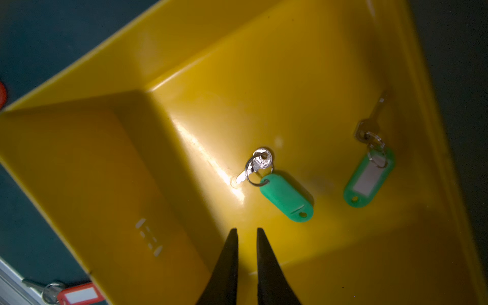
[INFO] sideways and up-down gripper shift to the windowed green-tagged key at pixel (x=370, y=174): right: 9 cm, up: 2 cm
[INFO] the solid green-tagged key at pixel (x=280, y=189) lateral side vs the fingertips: right
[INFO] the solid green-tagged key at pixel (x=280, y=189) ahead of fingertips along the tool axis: 4 cm
